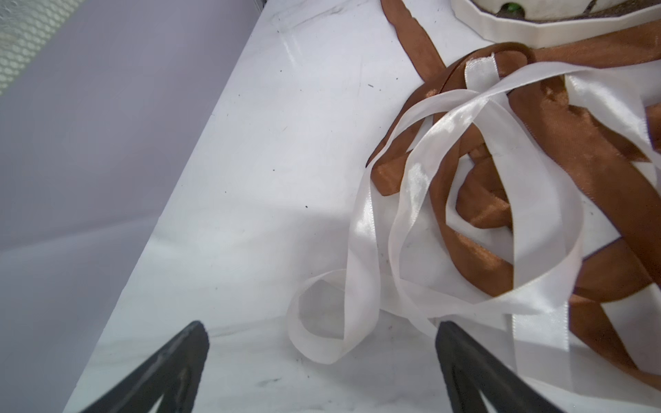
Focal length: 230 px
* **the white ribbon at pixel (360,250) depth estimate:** 16 cm
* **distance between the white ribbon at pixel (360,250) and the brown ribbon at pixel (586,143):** 14 cm
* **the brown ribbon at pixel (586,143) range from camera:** 13 cm
